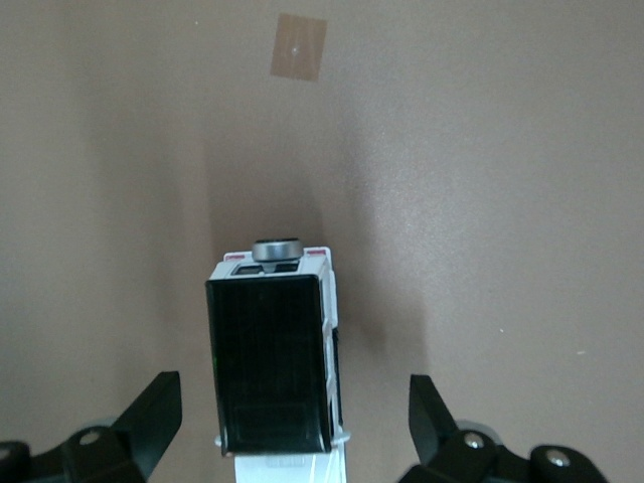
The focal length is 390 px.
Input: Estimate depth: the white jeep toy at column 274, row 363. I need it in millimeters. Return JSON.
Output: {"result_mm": 140}
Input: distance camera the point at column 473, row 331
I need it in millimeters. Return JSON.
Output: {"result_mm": 193}
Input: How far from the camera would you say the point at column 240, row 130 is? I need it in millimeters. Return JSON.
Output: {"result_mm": 188}
